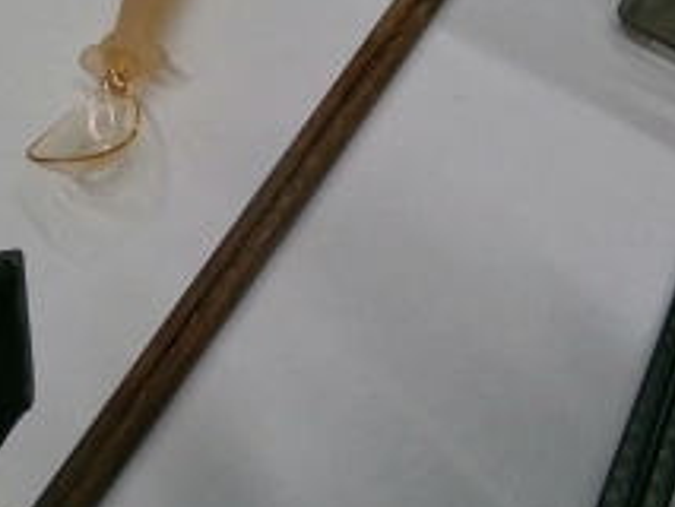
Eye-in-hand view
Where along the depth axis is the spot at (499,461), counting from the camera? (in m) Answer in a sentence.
The spot at (499,461) sits 0.137 m from the camera.

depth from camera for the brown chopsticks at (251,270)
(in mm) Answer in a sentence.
The brown chopsticks at (251,270) is at a depth of 164 mm.

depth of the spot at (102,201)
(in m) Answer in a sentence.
The range from the camera to the spot at (102,201) is 0.178 m.

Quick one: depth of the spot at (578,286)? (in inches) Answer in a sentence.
The distance from the camera to the spot at (578,286) is 6.3 in.

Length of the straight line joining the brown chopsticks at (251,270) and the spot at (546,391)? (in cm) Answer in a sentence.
As the crow flies, the brown chopsticks at (251,270) to the spot at (546,391) is 7.0 cm.

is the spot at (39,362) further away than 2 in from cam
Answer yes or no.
Yes

